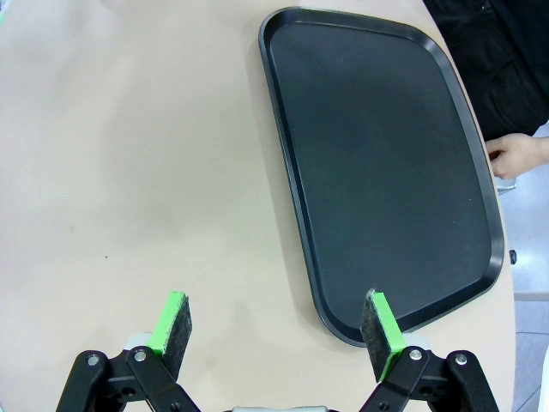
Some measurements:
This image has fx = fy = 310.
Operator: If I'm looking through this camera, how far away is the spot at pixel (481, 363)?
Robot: 28.9 centimetres.
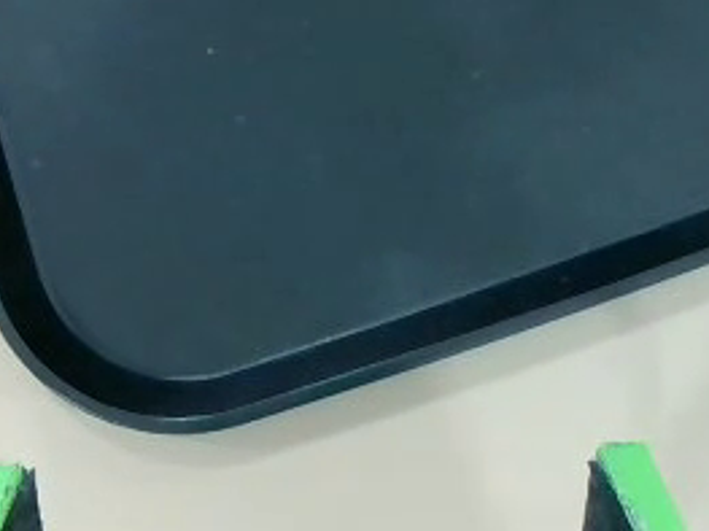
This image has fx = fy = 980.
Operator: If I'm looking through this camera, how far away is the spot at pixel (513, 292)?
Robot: 27.6 centimetres.
